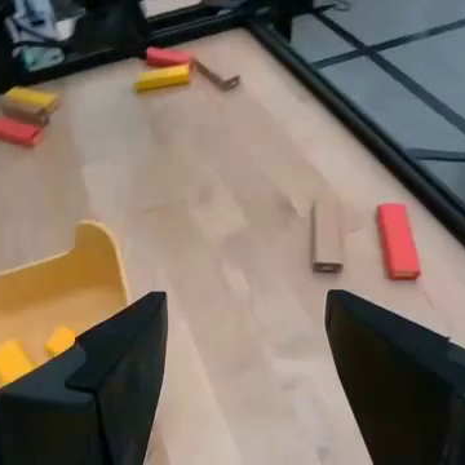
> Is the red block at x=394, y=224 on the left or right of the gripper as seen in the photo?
Right.
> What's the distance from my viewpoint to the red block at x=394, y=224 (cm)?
Approx. 36.9cm.
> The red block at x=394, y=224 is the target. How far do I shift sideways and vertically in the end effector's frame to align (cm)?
15.2cm to the right, 6.6cm down.
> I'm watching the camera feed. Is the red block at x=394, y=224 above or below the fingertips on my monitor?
Above.
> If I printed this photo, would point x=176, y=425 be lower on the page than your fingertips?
Yes.
